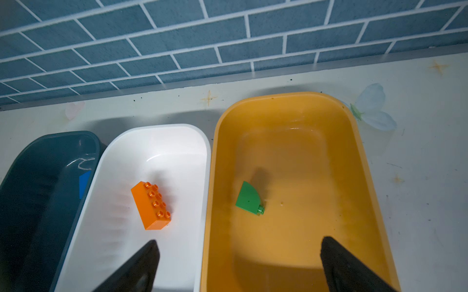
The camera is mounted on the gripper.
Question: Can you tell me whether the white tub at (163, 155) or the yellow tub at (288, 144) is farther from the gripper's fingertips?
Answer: white tub

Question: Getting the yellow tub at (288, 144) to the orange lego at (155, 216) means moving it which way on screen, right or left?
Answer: left

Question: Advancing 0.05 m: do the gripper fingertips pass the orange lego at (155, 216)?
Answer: no

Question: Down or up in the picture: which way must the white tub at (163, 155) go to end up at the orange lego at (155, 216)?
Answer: down

